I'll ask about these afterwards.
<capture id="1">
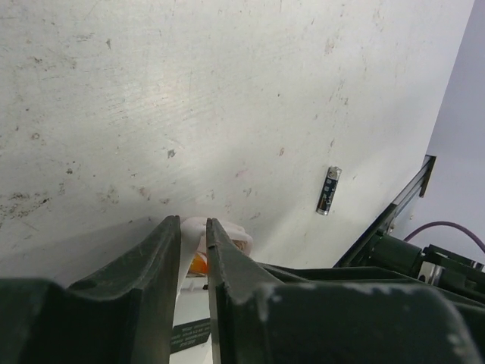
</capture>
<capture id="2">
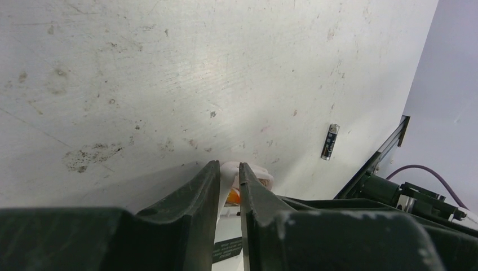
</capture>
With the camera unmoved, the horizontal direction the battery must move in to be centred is left.
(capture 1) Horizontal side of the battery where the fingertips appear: left
